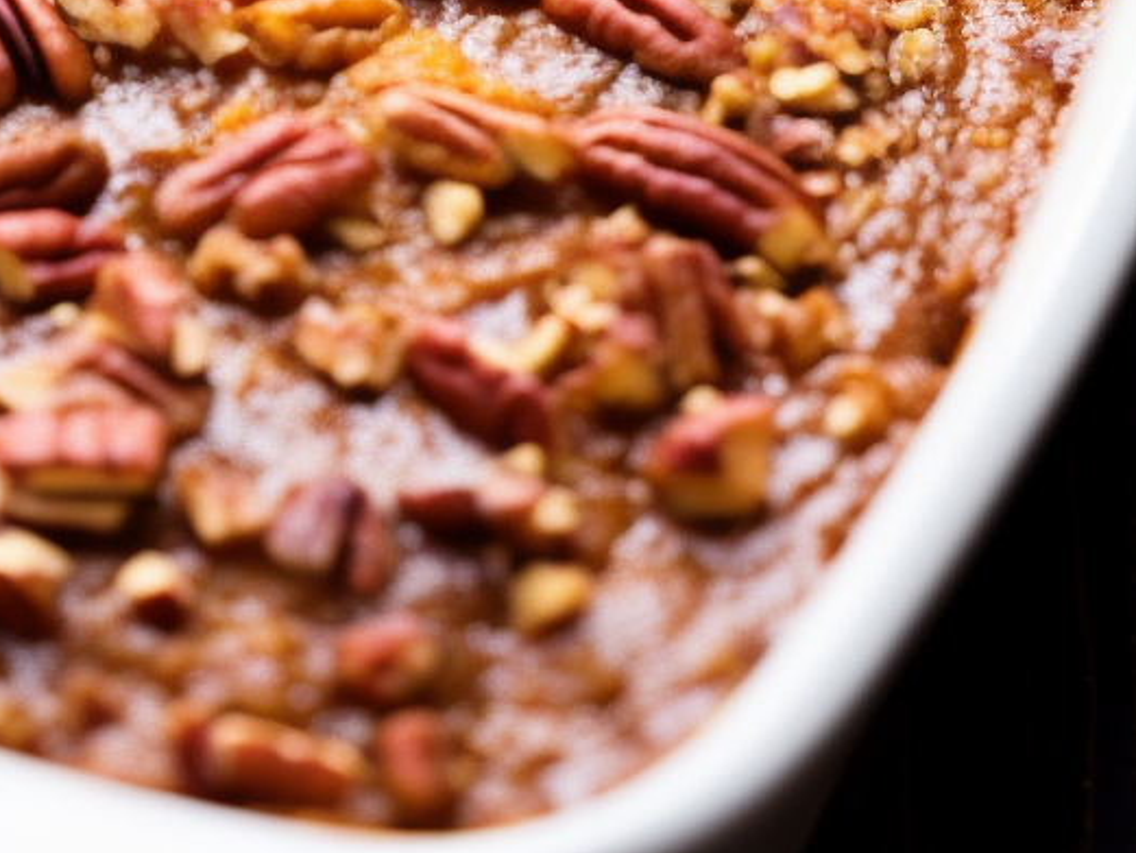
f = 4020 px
### Need depth of the chopped pecan piece at (703, 184) from the camera. Report lengths in mm. A rough figure will do. Answer in JSON.
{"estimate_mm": 441}

### I'd like the distance from the camera to the point at (29, 232). Report lengths in mm. A rough figure will do. Answer in JSON.
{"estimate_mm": 435}

### depth from camera for the point at (764, 478)
Report lengths in mm. A rough figure will do. Answer in JSON.
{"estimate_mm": 423}

### How far into the scene is the point at (121, 729), counting from the camera (mm)? A rough figure will do. Answer in JSON.
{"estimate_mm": 408}

